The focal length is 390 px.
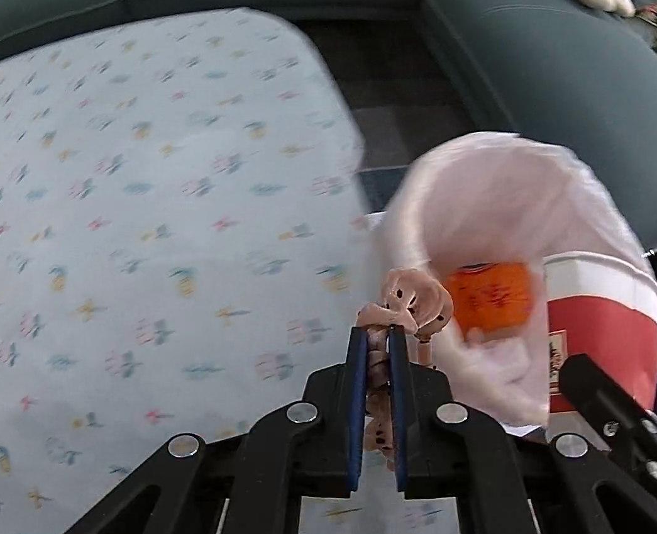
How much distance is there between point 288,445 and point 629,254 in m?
0.36

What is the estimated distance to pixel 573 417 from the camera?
121 mm

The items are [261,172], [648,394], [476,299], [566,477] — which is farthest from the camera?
[476,299]

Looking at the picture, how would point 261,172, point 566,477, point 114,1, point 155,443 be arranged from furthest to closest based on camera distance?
1. point 114,1
2. point 261,172
3. point 155,443
4. point 566,477

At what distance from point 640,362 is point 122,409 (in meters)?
0.28

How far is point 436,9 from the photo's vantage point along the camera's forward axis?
691 millimetres

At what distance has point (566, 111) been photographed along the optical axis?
1.615ft

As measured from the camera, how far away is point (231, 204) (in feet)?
0.87

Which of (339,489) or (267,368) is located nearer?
(339,489)

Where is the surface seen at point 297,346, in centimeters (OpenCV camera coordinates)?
(-1.9, 4.9, 23.3)

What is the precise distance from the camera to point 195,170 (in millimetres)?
272

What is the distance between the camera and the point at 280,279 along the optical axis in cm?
24.9

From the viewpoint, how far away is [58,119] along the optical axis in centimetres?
27.3

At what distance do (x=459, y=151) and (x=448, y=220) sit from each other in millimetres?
125

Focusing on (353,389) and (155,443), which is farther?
(155,443)

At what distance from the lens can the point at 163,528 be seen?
48 mm

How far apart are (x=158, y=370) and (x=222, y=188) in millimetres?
133

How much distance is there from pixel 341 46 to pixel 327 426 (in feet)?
3.81

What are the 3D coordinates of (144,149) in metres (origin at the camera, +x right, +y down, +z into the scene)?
(-0.148, -0.089, 0.273)

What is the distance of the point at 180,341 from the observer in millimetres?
224

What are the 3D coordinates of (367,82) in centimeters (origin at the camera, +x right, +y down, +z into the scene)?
(9.8, -50.4, 97.6)

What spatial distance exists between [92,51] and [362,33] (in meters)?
0.97

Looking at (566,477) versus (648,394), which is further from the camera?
(648,394)
